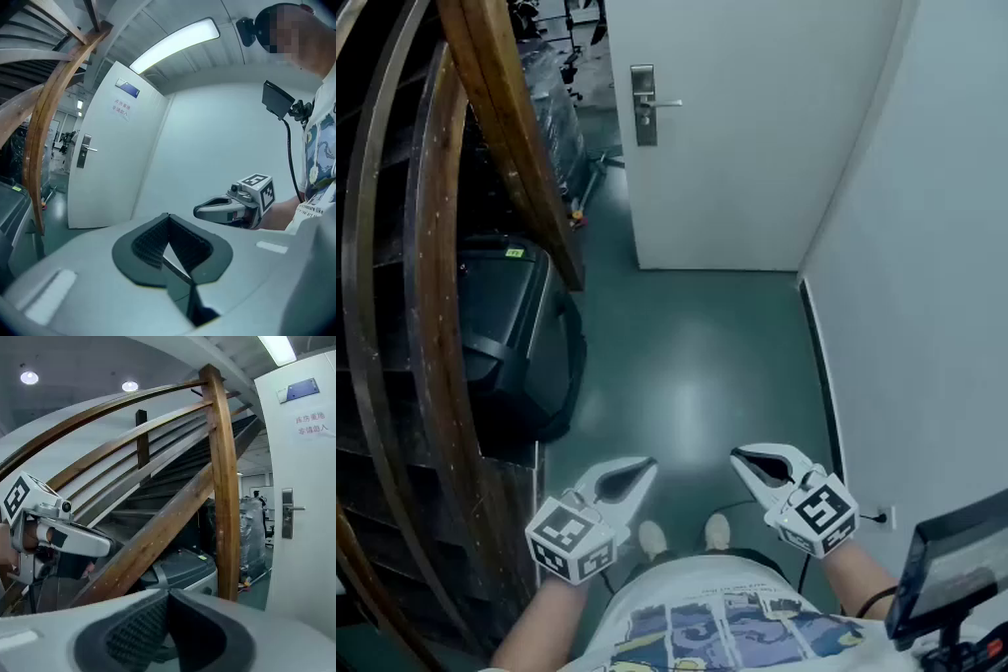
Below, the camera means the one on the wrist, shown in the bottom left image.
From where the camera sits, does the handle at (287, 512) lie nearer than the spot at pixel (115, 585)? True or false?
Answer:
False
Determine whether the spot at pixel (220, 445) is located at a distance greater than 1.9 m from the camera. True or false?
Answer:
False
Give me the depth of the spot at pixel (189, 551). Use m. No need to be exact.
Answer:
1.10 m
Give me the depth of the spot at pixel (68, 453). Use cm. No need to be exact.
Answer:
187 cm
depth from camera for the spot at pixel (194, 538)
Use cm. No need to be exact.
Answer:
164 cm
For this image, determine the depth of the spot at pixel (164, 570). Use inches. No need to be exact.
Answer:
33 in
